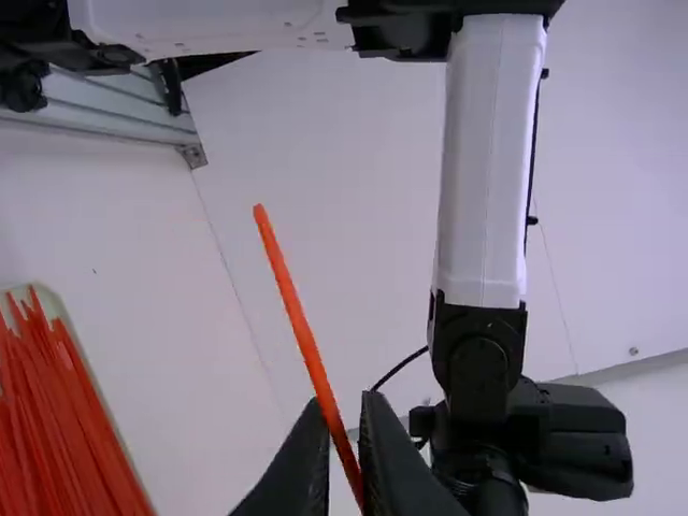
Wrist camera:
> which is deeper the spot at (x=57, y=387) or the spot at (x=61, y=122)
the spot at (x=61, y=122)
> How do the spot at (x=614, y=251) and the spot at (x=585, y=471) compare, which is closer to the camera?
the spot at (x=585, y=471)
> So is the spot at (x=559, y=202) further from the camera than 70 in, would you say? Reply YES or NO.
NO
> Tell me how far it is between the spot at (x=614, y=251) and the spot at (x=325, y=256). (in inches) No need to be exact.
roughly 21 in
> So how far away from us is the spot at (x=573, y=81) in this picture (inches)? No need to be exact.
roughly 28 in
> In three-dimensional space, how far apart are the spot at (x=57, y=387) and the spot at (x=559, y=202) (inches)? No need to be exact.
roughly 31 in
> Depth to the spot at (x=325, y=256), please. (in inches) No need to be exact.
roughly 32 in
